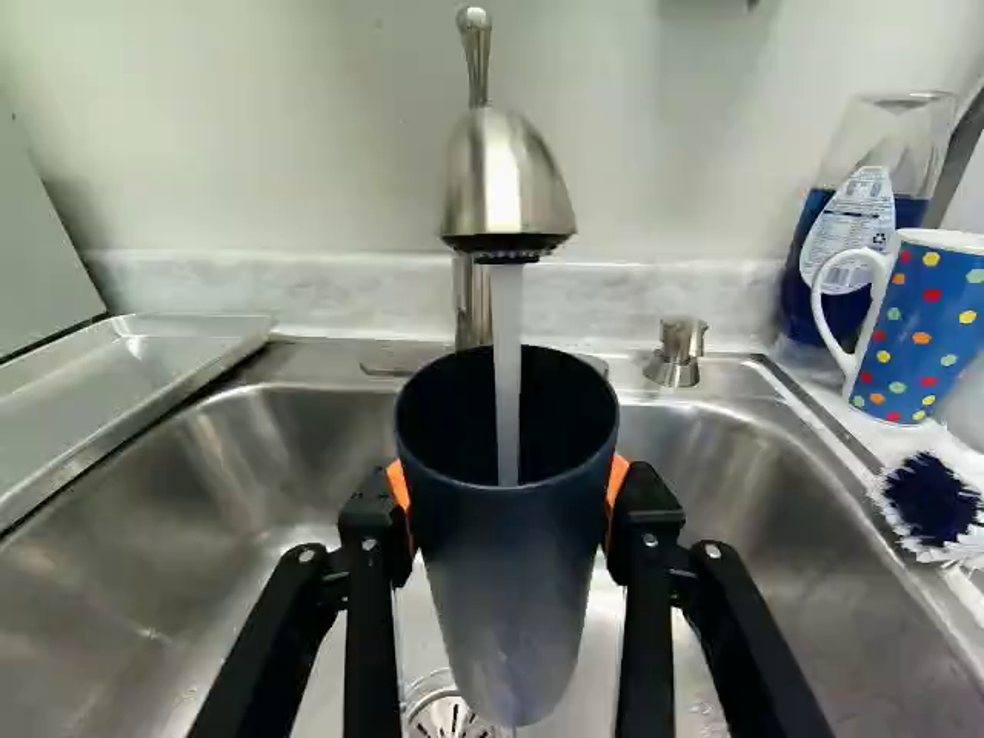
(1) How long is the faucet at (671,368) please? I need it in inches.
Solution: 2.6 inches.
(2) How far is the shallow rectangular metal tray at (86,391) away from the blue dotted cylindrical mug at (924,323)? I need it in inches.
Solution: 28.6 inches.
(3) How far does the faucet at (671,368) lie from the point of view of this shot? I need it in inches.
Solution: 14.0 inches.
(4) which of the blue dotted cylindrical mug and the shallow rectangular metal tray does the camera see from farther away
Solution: The shallow rectangular metal tray.
